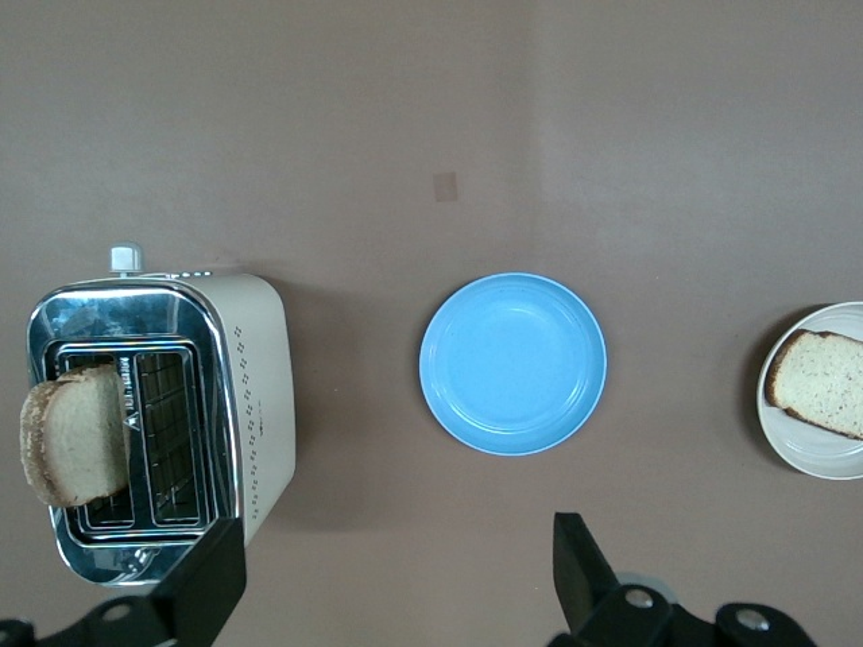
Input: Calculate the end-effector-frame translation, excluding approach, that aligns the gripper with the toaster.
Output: left: 17.3 centimeters and up: 3.4 centimeters
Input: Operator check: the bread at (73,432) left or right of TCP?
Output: left
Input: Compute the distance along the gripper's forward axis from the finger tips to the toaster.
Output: 23.1 centimeters
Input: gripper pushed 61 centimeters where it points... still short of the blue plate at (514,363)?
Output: no
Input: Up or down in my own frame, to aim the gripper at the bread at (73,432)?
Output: down
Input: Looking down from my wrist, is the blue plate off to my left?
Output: no
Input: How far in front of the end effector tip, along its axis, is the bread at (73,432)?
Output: 21.0 centimeters
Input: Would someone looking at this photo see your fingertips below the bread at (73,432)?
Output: yes
